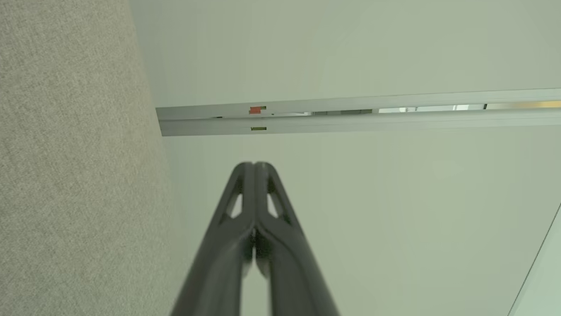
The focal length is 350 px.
### Estimate how far the spot at (406, 218) lies from the spot at (176, 159) in the physical scene.
a: 299 mm b: 422 mm c: 594 mm
c

### Estimate the distance from the camera to the spot at (364, 238).
a: 607 mm b: 948 mm
b

### Q: distance between the spot at (516, 84) and the spot at (539, 1)?
a: 312 mm b: 161 mm
b

### Which is at a greater distance from the camera, the spot at (406, 218) or the spot at (85, 119)?
a: the spot at (406, 218) b: the spot at (85, 119)
a

